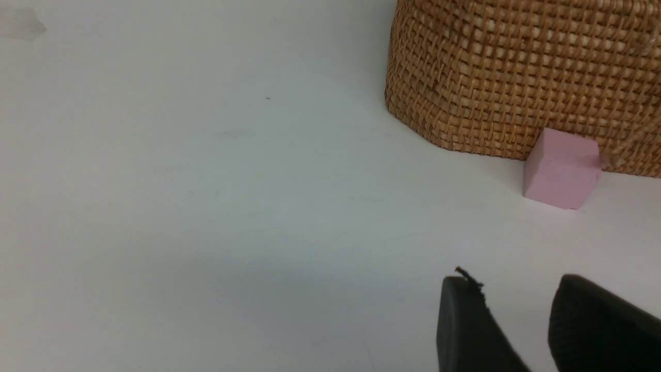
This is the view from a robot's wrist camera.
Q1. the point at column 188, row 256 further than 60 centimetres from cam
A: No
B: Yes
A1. A

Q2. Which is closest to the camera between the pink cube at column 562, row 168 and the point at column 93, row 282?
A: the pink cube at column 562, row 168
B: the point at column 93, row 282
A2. B

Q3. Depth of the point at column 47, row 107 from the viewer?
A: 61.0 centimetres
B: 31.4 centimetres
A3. B

